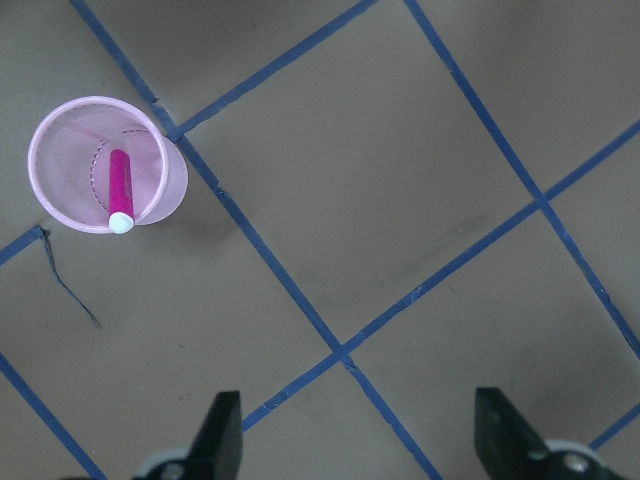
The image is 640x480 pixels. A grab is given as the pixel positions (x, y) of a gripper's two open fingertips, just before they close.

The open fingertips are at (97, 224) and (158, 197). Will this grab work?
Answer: Yes

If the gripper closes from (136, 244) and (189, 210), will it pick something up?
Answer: No

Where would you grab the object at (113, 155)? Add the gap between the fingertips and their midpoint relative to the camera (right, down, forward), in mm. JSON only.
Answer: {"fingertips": [[97, 223], [153, 191]], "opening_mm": 44, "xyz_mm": [-137, -23, 323]}

